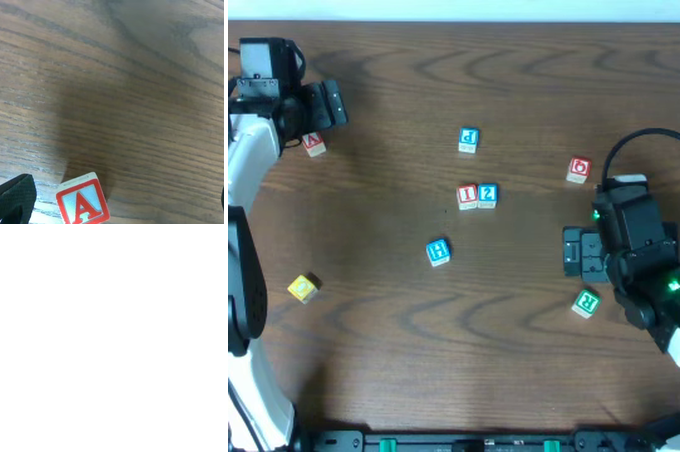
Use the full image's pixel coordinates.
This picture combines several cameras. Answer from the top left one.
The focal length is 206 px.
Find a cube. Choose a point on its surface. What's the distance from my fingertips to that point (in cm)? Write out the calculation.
Where the fingertips would meet: at (125, 186), depth ≈ 9.5 cm
Cube: at (82, 203), depth ≈ 13.7 cm
Forward = object depth − fingertip depth = 13.7 − 9.5 = 4.2 cm
Right of the fingertips ≈ -2.9 cm
Down from the fingertips ≈ 2.6 cm
Distance = √(forward² + right² + down²) = √(4.2² + (-2.9)² + 2.6²) = 5.7 cm
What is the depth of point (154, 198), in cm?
18.0
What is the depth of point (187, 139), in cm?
19.4
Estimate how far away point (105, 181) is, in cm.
17.2
